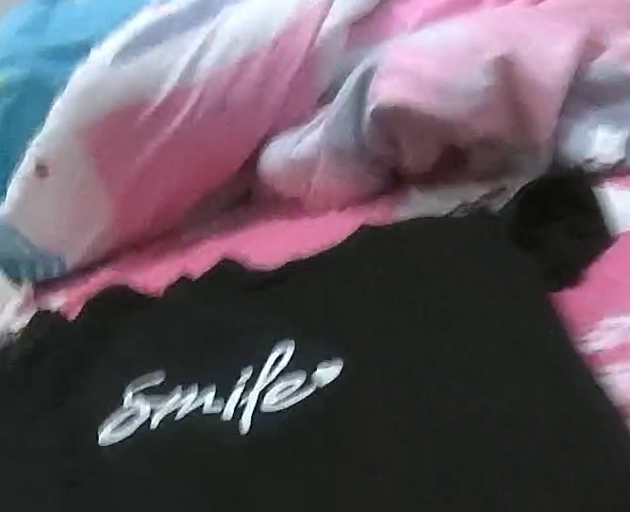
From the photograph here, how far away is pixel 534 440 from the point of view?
0.292 metres

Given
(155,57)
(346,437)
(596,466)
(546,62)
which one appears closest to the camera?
(596,466)

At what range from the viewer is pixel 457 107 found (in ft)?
1.986

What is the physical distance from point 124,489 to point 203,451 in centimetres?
5.2

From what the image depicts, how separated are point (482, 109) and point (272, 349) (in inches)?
11.46

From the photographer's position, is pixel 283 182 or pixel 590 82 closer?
pixel 590 82

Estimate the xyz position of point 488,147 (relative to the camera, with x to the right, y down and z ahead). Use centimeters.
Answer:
(16.2, -10.8, 65.1)

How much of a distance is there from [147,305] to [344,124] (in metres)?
0.264

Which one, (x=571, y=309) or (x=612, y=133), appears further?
(x=612, y=133)

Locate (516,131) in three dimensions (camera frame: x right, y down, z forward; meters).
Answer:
(0.181, -0.120, 0.622)

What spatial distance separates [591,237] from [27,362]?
1.627 ft

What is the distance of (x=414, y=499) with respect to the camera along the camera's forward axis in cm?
28.7

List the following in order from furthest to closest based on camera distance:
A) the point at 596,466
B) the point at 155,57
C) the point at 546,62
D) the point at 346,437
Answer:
the point at 155,57, the point at 546,62, the point at 346,437, the point at 596,466

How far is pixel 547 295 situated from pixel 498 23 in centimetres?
33.9

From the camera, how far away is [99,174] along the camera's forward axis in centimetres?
80.3

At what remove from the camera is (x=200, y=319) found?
582 mm

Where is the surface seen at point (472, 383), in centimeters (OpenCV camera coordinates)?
(8.3, 6.6, 35.5)

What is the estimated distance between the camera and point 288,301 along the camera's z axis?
1.808 feet

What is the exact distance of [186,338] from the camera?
557 mm

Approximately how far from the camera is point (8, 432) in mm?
513

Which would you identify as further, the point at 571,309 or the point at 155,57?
the point at 155,57

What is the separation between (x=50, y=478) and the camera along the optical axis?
42.0cm

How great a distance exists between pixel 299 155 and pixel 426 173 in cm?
14.0
